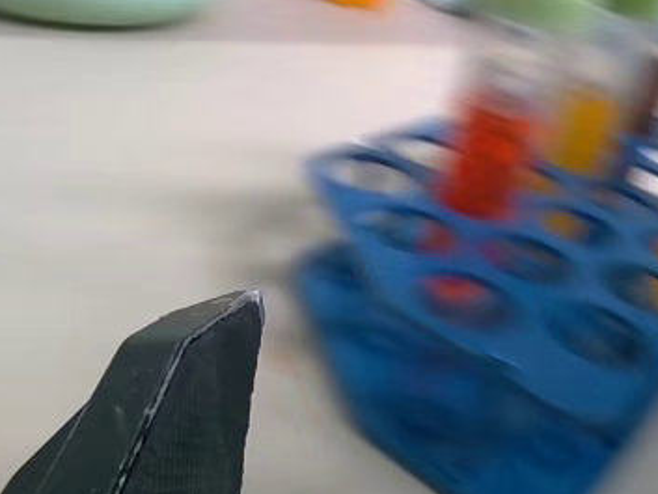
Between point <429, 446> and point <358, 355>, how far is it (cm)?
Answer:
Just about 4.0 cm.
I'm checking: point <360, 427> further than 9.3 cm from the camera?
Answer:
yep
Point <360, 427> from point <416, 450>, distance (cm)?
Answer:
Best guess: 1.7 cm.
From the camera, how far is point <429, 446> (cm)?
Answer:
Looks like 19.7 cm.
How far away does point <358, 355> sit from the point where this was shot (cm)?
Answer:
The depth is 22.6 cm.
